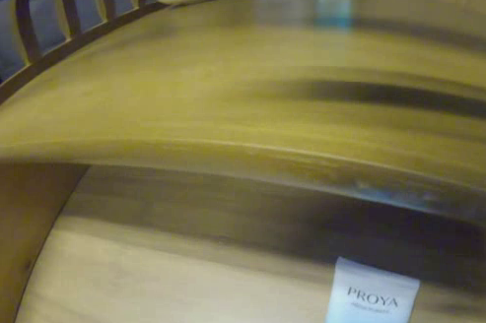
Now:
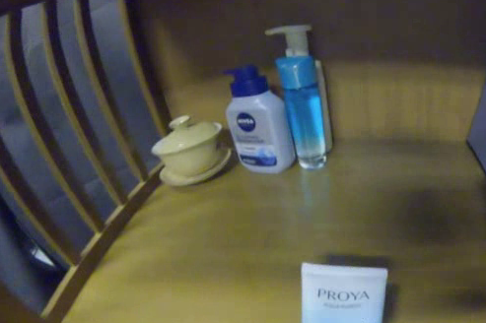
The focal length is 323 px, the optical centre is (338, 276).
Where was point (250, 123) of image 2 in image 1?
out of view
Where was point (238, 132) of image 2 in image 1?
out of view
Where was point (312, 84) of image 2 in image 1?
out of view
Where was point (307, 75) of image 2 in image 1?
out of view
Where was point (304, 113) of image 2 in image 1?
out of view
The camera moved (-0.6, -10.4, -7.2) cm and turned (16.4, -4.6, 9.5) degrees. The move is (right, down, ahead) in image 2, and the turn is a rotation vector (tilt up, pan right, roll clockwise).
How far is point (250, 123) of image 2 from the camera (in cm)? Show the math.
In image 1: out of view, so can't triangulate
Depth: about 28.7 cm
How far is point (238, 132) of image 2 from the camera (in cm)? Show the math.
In image 1: out of view, so can't triangulate
Depth: about 30.2 cm
